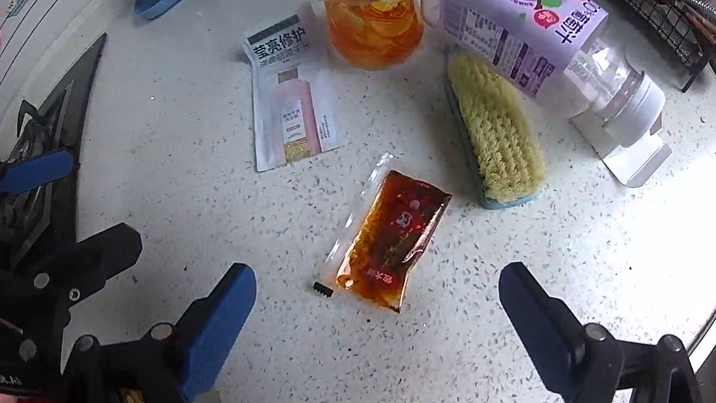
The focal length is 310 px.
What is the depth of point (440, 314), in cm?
14.2
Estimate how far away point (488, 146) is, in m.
0.144
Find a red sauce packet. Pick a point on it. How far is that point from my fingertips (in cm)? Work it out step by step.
Where the fingertips would meet: pixel (380, 263), depth ~ 12.9 cm
Red sauce packet: pixel (393, 239), depth ~ 15.4 cm
Ahead = object depth - fingertip depth = 15.4 - 12.9 = 2.5 cm
Right of the fingertips ~ 0.7 cm
Down from the fingertips ~ -0.6 cm
Straight-line distance = sqrt(ahead**2 + right**2 + down**2) = sqrt(2.5**2 + 0.7**2 + (-0.6)**2) = 2.7 cm
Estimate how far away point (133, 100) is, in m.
0.243
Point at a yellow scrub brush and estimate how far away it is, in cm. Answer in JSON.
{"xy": [496, 131], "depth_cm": 14.7}
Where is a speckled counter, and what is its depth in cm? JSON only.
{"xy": [427, 367], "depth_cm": 13.2}
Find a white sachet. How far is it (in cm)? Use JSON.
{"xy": [291, 98], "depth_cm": 19.9}
